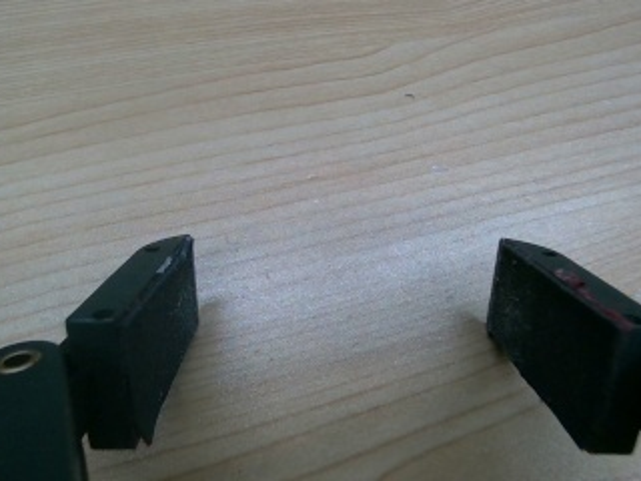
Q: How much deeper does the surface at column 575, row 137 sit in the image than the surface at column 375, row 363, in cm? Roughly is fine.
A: About 5 cm.
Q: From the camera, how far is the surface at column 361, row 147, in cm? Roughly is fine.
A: About 17 cm.
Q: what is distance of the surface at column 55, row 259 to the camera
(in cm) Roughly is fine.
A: About 14 cm.
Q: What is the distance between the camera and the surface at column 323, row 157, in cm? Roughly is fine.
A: About 17 cm.
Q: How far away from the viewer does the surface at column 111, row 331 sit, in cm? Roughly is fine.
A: About 7 cm.
